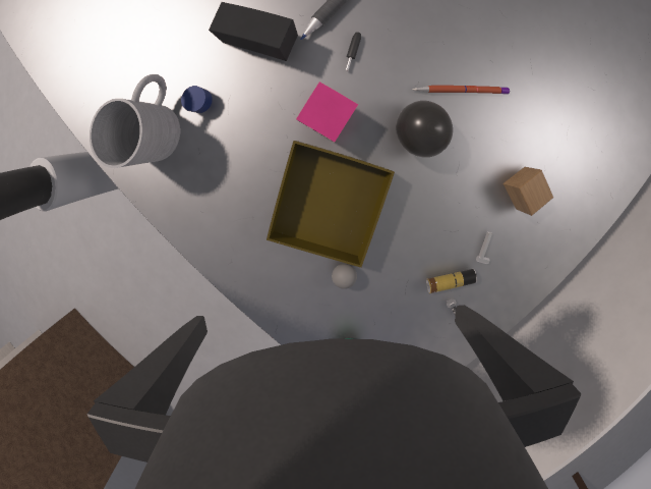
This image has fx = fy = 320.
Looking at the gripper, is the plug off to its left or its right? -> right
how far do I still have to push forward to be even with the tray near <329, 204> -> 29.3 cm
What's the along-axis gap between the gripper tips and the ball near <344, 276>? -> 26.6 cm
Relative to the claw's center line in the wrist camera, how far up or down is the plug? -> 19.2 cm up
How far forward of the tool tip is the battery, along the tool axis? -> 27.5 cm
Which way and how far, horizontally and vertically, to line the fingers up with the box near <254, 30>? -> 7.7 cm to the left, then 20.3 cm up
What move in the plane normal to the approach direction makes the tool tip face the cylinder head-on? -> 15.7 cm to the left, then 13.4 cm up
